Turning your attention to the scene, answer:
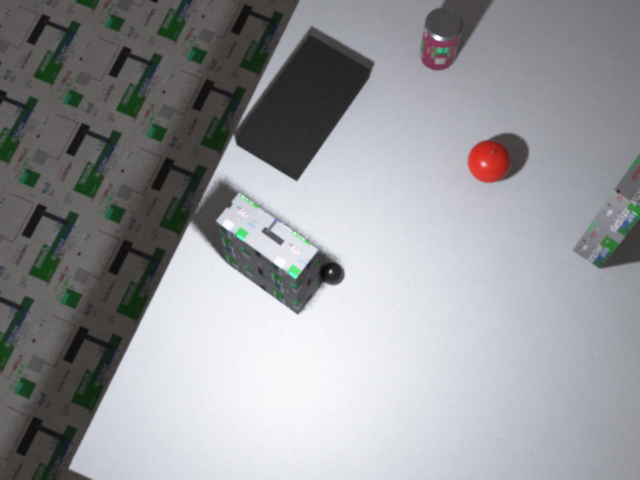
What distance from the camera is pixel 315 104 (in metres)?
2.067

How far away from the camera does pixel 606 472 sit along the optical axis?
189.8 cm

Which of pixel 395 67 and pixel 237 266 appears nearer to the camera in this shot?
pixel 237 266

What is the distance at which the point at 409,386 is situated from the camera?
194.2 centimetres

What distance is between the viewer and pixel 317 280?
1938 mm

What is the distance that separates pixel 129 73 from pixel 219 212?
112.4 centimetres

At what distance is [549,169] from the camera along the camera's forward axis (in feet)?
6.783

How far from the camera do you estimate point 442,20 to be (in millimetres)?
2024

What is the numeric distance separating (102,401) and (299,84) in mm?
654

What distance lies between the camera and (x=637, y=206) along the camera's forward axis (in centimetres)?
173.4

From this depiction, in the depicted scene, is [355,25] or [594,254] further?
[355,25]

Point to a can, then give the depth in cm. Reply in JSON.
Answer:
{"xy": [440, 38], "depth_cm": 201.5}

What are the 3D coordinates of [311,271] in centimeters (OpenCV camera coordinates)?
(-1.4, 5.0, 184.5)

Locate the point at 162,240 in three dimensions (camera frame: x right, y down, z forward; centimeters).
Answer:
(-39.3, 0.1, 289.7)

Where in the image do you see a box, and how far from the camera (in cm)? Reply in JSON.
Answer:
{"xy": [302, 107], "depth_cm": 206.5}

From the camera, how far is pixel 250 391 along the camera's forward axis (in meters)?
1.939

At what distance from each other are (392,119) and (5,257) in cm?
123.1

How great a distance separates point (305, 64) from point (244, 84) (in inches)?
37.86

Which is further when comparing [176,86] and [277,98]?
[176,86]
